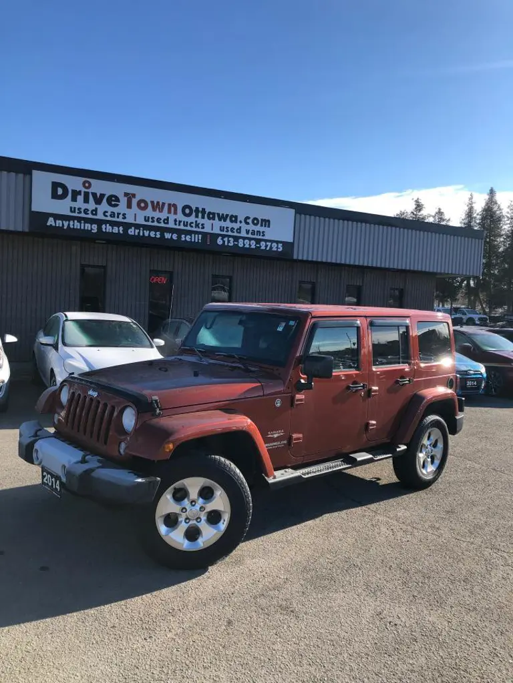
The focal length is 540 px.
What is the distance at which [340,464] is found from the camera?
4758mm

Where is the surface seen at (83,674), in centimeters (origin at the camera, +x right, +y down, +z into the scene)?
(-86, 166, 269)

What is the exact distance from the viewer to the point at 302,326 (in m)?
4.63

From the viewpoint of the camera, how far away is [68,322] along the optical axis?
9.54 m

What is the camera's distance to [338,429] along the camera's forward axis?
15.9ft

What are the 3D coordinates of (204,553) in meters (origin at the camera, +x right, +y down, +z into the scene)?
(-0.36, 1.47, 3.75)

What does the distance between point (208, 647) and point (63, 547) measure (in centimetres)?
160

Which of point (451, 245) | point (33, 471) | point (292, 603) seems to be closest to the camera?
point (292, 603)

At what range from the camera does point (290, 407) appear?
4402mm

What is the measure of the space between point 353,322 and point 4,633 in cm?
360

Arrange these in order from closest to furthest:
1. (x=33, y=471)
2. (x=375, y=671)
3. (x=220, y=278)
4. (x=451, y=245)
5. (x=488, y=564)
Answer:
(x=375, y=671)
(x=488, y=564)
(x=33, y=471)
(x=220, y=278)
(x=451, y=245)

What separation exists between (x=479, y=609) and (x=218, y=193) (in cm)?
1247

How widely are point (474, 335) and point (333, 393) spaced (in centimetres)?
995

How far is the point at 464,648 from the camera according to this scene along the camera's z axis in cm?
306

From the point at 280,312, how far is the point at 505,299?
6856 centimetres

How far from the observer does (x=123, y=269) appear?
14695 millimetres

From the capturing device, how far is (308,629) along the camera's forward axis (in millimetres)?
3158

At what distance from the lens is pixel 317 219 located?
1623cm

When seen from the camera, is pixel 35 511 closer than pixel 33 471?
Yes

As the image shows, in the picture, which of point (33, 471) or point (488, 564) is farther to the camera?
point (33, 471)

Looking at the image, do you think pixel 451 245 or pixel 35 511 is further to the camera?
pixel 451 245

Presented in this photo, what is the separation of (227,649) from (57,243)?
41.5 feet

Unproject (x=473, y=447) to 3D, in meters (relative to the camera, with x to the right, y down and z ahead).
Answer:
(3.08, 1.50, 7.69)
